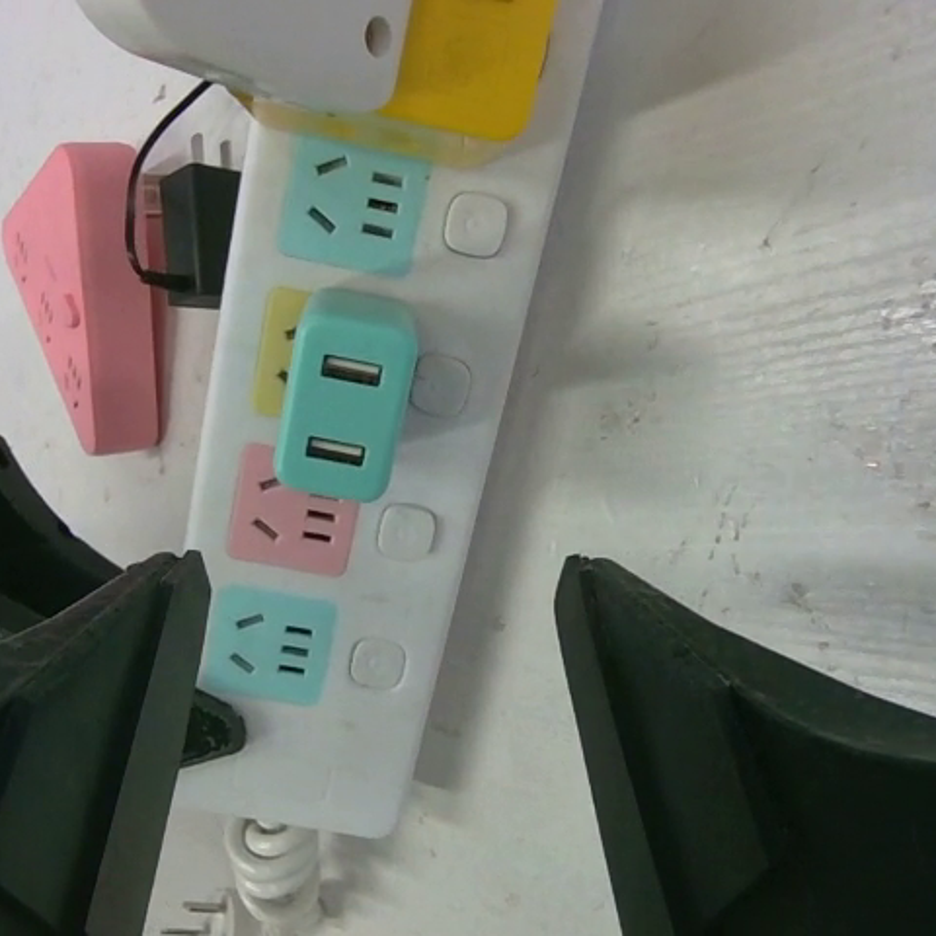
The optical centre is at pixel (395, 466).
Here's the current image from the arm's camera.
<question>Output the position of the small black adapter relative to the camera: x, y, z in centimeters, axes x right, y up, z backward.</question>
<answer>(-7.0, 10.2, -30.8)</answer>
